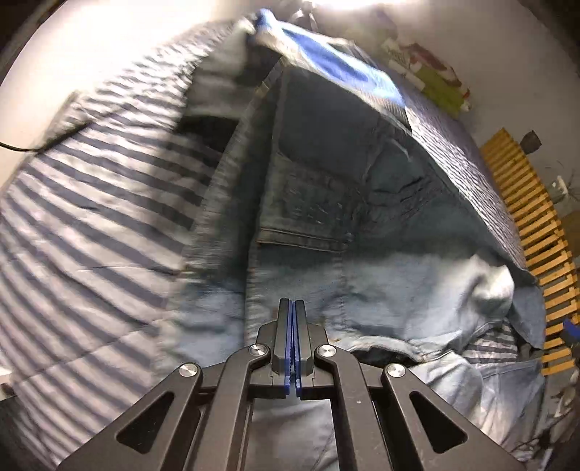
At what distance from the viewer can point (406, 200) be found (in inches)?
8.26

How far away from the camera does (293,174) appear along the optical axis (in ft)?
0.541

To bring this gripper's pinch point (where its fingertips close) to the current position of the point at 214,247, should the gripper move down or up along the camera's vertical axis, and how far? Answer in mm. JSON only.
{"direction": "up", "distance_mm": 34}

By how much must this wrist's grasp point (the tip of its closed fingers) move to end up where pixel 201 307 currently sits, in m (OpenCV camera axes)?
(-0.063, 0.009, 0.013)

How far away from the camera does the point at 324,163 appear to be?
6.73 inches

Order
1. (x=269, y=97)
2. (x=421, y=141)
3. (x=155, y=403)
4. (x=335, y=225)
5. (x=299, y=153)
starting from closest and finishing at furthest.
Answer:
(x=155, y=403), (x=269, y=97), (x=299, y=153), (x=335, y=225), (x=421, y=141)

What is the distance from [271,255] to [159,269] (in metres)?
0.088

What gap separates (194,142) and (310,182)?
12.9cm

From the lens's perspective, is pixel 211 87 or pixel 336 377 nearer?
pixel 336 377

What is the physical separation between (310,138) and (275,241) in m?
0.085

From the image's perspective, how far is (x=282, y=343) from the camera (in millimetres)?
85

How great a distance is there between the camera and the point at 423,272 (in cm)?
23.3

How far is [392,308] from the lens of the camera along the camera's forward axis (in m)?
0.198

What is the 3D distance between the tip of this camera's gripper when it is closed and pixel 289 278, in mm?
43

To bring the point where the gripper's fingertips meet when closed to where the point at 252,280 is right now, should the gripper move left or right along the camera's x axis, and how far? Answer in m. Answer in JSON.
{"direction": "left", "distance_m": 0.028}

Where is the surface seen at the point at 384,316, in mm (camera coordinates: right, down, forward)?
(90, 68, 191)

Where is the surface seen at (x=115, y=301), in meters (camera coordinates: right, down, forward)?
(-0.133, 0.042, 0.126)

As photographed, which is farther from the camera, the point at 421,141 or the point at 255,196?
the point at 421,141

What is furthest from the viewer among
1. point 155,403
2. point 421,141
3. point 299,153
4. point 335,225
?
point 421,141

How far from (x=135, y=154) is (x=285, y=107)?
15.3 centimetres

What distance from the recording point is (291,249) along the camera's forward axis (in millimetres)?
178

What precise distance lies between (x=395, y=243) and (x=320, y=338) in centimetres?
17.6

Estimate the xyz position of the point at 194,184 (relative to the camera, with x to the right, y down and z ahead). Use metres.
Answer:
(-0.085, -0.054, 0.177)

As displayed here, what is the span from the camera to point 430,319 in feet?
0.683

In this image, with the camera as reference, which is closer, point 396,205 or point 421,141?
point 396,205

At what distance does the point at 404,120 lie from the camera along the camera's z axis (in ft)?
0.667

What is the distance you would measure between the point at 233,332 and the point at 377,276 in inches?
5.68
